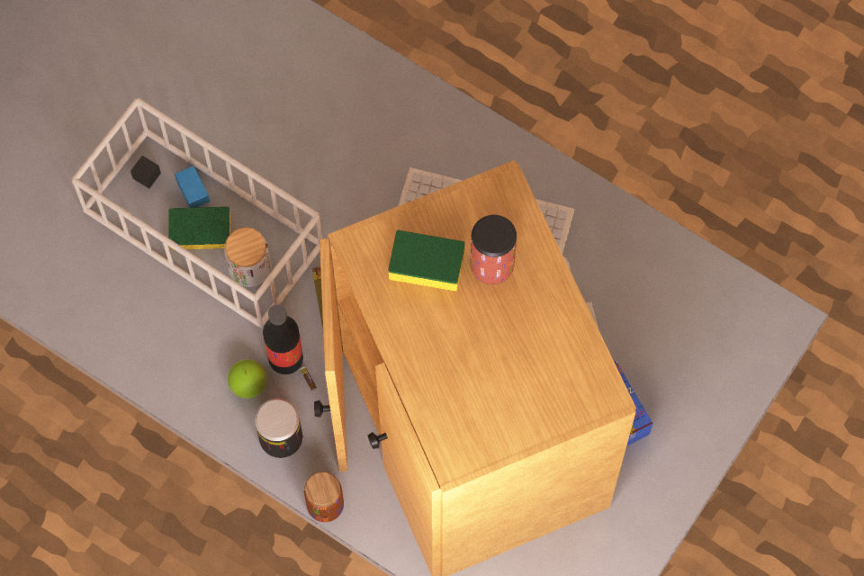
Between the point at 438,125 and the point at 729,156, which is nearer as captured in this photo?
the point at 438,125

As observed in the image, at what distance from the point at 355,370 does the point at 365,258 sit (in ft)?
1.75

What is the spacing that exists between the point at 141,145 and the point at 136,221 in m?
0.25

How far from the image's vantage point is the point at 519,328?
11.302 feet

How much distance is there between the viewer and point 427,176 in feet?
13.45

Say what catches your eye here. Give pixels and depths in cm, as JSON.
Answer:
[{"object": "can", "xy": [492, 249], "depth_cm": 335.7}]

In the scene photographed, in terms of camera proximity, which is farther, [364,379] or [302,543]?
[302,543]

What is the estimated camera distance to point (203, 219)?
4.06 m

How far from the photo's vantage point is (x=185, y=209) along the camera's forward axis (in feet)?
13.35

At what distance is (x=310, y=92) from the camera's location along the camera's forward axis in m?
4.18

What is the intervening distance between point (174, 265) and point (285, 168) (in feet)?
0.88

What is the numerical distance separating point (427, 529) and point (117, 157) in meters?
0.97

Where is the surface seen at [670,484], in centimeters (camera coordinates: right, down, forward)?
(40.3, 33.2, 392.3)

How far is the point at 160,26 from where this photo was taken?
4222 mm

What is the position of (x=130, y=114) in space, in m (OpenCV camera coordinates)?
(-0.521, -0.299, 4.008)

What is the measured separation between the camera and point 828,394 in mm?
4838

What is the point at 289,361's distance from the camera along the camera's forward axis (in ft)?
12.89

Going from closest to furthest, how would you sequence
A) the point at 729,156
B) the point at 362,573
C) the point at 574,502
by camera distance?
the point at 574,502 < the point at 362,573 < the point at 729,156
